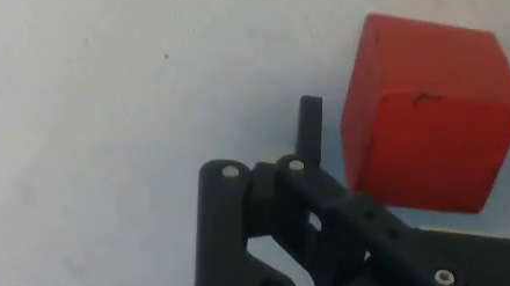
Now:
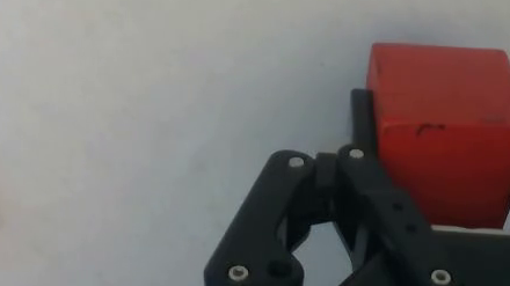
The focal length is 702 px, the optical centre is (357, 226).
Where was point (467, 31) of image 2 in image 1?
[349, 3]
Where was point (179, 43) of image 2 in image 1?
out of view
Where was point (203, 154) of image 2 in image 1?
[28, 181]
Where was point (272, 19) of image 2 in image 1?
[82, 0]
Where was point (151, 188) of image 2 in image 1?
out of view
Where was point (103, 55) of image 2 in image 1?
out of view
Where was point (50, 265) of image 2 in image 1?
out of view
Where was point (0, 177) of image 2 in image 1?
out of view
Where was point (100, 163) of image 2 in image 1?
out of view
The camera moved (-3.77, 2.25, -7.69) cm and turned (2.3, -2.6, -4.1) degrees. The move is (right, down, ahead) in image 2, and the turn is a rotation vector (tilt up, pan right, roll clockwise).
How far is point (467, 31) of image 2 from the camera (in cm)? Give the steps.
In image 1: (349, 3)
Lens distortion: small
With the camera's turn undone = (349, 3) rotated by (-2.3, 2.6, 4.1) degrees = (396, 35)
Shift in x = 396 - 467 = -71 px
Pixels from centre = 396 - 357 = 39 px
Depth = (focal length * move right - pixels from centre * move ahead) / shift = (702 * (-3.77) - 39 * (-7.69)) / (-71) = (-2646.54 - (-299.91)) / (-71) = -2346.63 / (-71) = 33.1 cm
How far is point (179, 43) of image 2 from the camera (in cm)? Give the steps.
In image 1: out of view, so can't triangulate
Depth by eye ~ 33.0 cm
